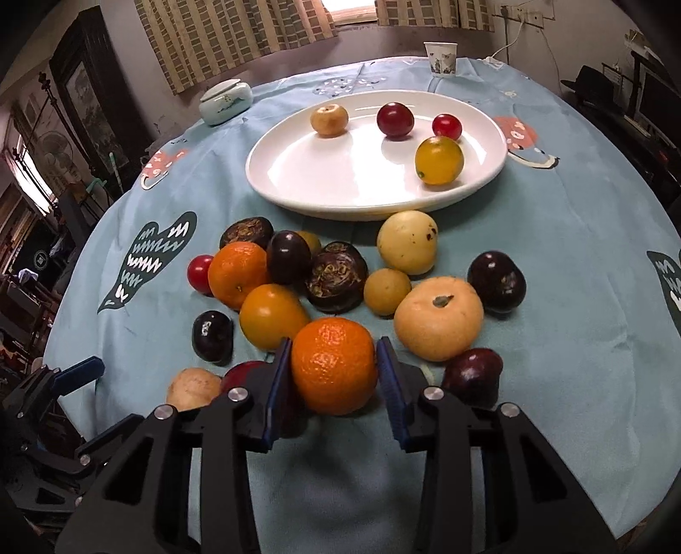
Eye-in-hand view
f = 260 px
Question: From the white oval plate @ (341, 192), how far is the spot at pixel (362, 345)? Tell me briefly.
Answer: They're about 14.8 cm apart.

